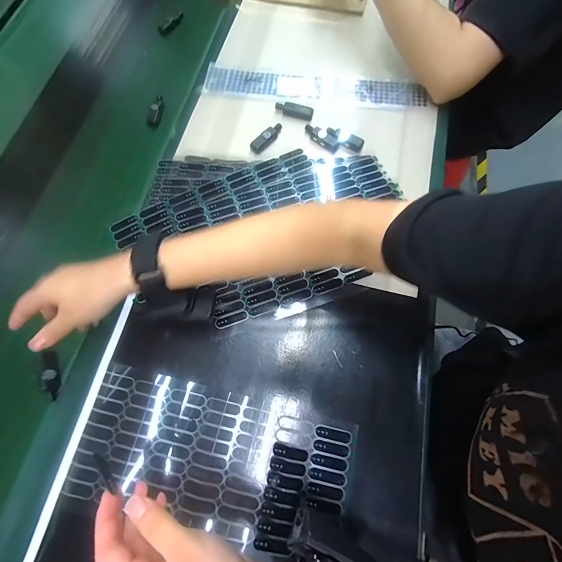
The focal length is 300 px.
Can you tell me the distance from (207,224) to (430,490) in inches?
18.80

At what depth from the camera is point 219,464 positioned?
312mm

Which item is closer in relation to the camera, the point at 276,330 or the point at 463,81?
the point at 276,330

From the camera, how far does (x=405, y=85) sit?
1.583 feet

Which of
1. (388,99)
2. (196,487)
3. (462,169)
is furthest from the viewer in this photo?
(462,169)

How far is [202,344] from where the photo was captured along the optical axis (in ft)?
1.158

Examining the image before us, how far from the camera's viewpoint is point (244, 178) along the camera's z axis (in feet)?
1.375

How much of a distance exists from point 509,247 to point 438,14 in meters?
0.421

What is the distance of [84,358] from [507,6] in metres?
0.679

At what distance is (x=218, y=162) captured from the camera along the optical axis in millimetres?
432

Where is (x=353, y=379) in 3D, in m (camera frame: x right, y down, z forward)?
(0.083, 0.112, 0.341)

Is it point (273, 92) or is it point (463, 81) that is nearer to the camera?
point (463, 81)

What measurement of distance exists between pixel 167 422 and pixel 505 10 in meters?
0.630

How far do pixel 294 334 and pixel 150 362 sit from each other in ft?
0.555

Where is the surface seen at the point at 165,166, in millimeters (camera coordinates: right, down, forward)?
(-167, -165, 435)

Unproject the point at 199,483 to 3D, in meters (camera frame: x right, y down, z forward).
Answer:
(-0.083, 0.207, 0.307)

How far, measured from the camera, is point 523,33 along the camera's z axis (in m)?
0.385

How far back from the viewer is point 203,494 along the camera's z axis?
0.304 m

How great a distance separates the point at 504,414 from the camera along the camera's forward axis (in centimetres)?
20.9

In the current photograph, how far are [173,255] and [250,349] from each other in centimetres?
15.1

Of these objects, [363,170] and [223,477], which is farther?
[363,170]

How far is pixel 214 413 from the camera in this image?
12.90 inches

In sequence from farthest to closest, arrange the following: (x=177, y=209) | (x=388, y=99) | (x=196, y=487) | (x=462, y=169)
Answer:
1. (x=462, y=169)
2. (x=388, y=99)
3. (x=177, y=209)
4. (x=196, y=487)
